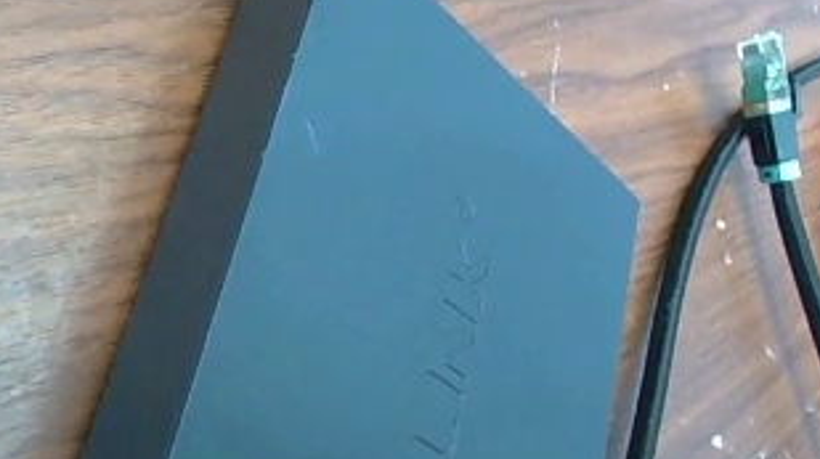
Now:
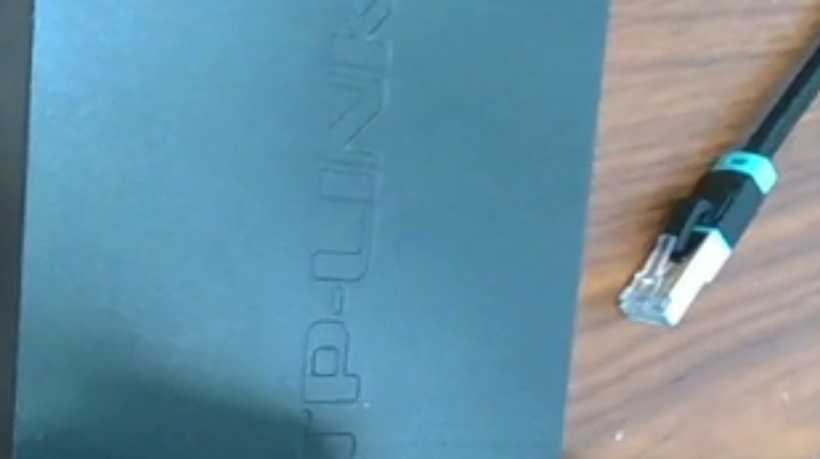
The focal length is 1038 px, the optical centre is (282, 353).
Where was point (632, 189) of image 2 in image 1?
out of view
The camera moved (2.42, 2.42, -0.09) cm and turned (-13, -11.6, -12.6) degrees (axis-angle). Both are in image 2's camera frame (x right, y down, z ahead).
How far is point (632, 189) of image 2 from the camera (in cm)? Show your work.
Same point in image 1: out of view, so can't triangulate
Depth ≈ 21.9 cm
